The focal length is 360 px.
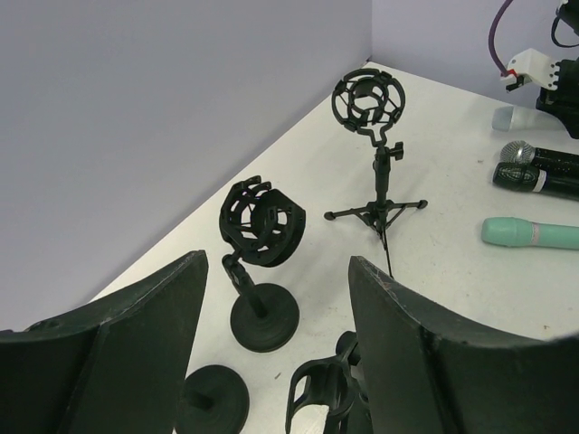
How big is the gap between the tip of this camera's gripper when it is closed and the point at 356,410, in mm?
121

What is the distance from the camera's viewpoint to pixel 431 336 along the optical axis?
6.7cm

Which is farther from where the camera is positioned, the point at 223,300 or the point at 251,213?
the point at 223,300

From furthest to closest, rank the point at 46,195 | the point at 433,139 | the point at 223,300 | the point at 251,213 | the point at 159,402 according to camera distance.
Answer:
the point at 433,139, the point at 223,300, the point at 46,195, the point at 251,213, the point at 159,402

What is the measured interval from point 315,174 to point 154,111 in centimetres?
32.2

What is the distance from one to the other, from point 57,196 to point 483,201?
2.239 ft

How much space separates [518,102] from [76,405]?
3.025 feet

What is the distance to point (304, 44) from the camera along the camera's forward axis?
74.2 centimetres

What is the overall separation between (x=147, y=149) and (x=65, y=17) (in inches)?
8.28

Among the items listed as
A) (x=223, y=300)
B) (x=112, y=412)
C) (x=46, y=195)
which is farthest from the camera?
(x=223, y=300)

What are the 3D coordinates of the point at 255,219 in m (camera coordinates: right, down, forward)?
(-0.040, -0.002, 0.443)

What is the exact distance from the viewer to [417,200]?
640 millimetres

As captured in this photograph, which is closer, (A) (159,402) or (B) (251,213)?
(A) (159,402)

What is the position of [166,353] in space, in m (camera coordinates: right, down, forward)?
(-0.036, 0.039, 0.104)

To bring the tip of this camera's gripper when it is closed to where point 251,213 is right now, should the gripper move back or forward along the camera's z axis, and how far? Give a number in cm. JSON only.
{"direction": "forward", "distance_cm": 28.9}

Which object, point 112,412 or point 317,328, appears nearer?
point 112,412

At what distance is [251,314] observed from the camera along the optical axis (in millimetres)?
553

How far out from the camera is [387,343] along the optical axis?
8.9 centimetres

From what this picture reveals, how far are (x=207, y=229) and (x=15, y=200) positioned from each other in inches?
12.10

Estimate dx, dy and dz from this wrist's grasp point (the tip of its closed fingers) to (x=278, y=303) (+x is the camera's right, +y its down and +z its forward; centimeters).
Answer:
(-1.0, 11.2, 40.9)

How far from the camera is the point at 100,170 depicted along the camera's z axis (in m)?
0.544

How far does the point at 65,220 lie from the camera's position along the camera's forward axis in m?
0.540

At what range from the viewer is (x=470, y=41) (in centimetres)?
75.0

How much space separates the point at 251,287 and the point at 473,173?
465 mm

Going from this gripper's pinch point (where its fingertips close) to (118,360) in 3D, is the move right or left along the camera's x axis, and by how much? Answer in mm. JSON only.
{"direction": "left", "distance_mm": 31}

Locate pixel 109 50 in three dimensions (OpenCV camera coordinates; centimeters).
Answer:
(-23.8, -22.9, 47.1)

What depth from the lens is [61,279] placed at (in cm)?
58.5
